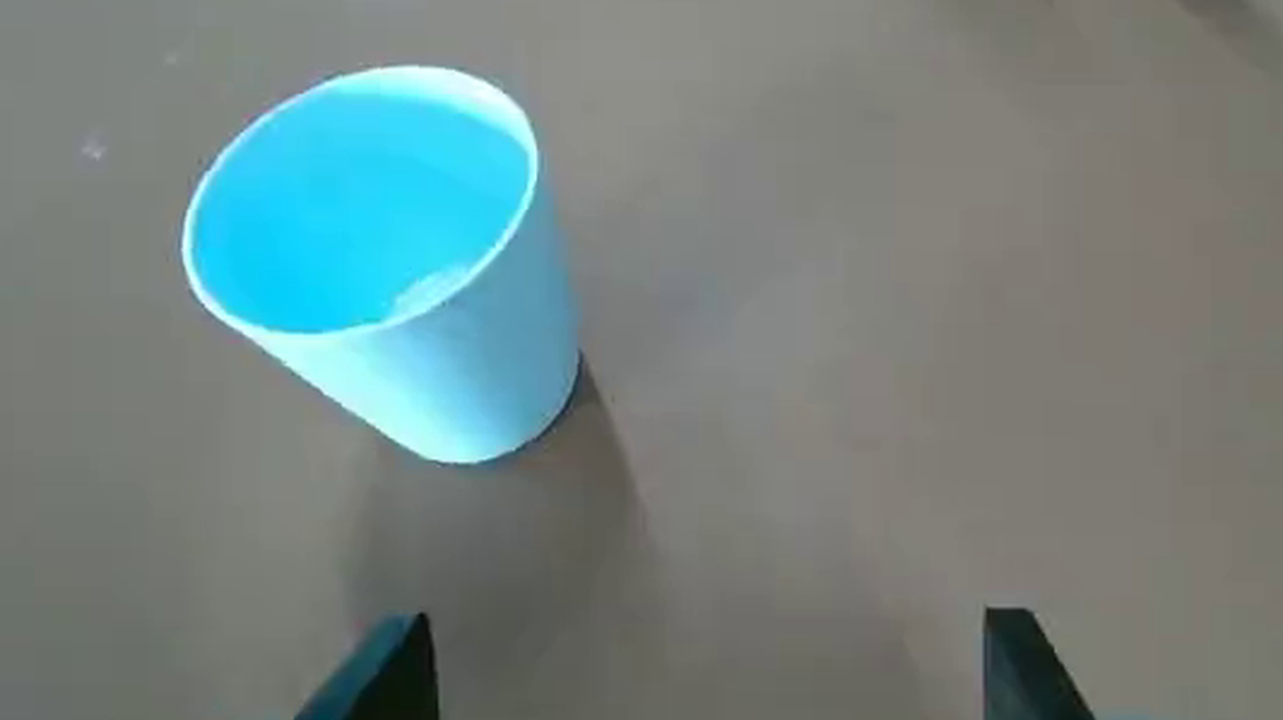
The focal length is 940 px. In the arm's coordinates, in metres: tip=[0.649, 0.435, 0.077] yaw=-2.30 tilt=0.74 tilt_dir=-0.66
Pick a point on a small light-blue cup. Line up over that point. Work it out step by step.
Small light-blue cup: pixel (371, 227)
Where the gripper would land: (751, 708)
Offset right in the picture ≈ -0.099 m
Offset up in the picture ≈ 0.110 m
Picture right, in the arm's axes = (cos(yaw), sin(yaw)) = (cos(-2.30), sin(-2.30)) = (-0.666, -0.746)
Picture up, in the arm's axes = (-sin(yaw), cos(yaw)) = (0.746, -0.666)
Move = offset right * picture right + offset up * picture up = -0.099 * (-0.666, -0.746) + 0.110 * (0.746, -0.666) = (0.148, 0.001) m
Target = tip + move = (0.649, 0.435) + (0.148, 0.001) = (0.797, 0.436) m
Distance to move = sqrt(0.148^2 + 0.001^2) = 0.148 m
Already lined up (within 0.02 m)? 0.148 >= 0.02, so no
